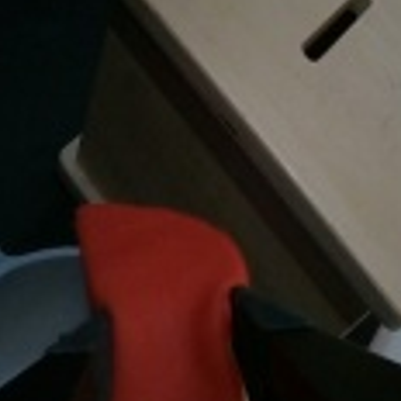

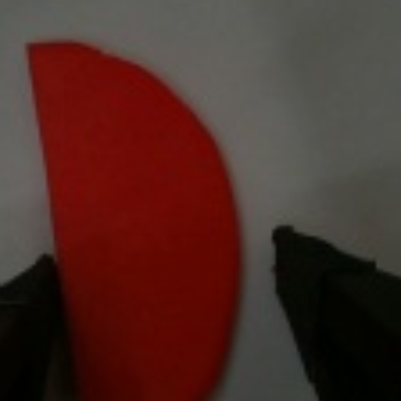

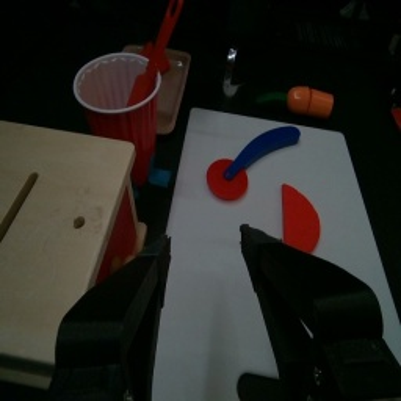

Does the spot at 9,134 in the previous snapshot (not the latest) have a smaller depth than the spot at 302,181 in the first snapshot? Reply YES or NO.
YES.
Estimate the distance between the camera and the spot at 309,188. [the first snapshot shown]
~190 mm.
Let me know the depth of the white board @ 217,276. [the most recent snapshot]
~293 mm.
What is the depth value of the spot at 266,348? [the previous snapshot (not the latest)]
~152 mm.
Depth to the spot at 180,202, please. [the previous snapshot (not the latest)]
~148 mm.
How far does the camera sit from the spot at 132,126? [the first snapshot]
~240 mm.
